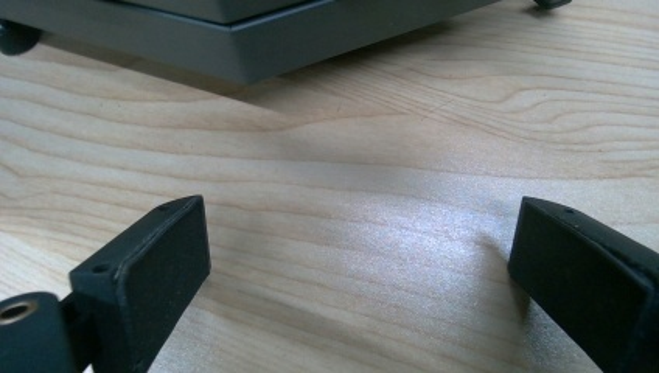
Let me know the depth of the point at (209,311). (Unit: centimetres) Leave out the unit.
9.6

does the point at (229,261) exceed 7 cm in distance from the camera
yes

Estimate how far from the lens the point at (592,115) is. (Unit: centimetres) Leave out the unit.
12.1

